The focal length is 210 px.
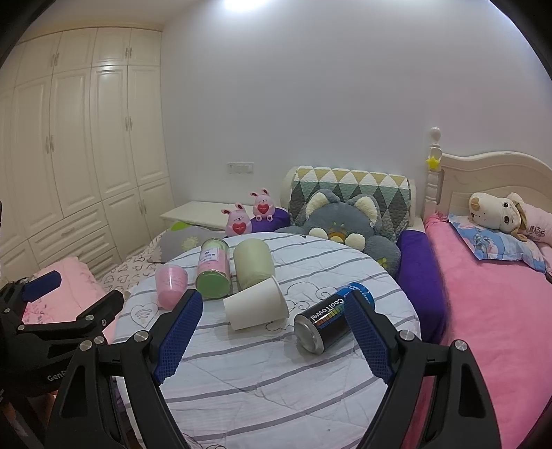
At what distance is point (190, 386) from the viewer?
0.207 meters

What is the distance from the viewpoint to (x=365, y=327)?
0.084 metres

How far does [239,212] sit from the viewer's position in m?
0.897

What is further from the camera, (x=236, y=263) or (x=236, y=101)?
(x=236, y=101)

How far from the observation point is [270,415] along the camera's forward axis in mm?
174

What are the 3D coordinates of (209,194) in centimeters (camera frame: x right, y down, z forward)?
(-57.7, -27.1, 181.3)

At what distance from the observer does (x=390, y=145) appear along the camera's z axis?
1.035m

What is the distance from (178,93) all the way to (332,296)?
2093mm

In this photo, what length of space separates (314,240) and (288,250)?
0.092 m

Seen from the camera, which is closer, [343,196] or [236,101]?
[343,196]

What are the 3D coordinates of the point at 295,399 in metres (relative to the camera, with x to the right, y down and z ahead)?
(0.025, 0.208, 0.194)

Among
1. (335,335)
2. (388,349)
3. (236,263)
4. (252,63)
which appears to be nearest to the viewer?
(388,349)

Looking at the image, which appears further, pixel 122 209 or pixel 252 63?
pixel 122 209

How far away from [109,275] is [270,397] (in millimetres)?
1517

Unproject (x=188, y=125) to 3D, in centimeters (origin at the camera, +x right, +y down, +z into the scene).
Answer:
(-76.9, -89.1, 165.1)

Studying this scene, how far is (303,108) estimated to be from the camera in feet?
3.908

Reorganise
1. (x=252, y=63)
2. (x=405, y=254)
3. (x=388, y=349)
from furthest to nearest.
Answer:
(x=252, y=63), (x=405, y=254), (x=388, y=349)

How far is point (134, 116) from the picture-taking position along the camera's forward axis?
1.497 meters

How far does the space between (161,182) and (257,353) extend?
6.941ft

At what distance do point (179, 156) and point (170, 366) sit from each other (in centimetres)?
209.9

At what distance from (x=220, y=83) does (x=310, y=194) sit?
1141 millimetres

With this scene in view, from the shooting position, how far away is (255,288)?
0.315 m

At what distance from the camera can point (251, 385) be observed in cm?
21.5
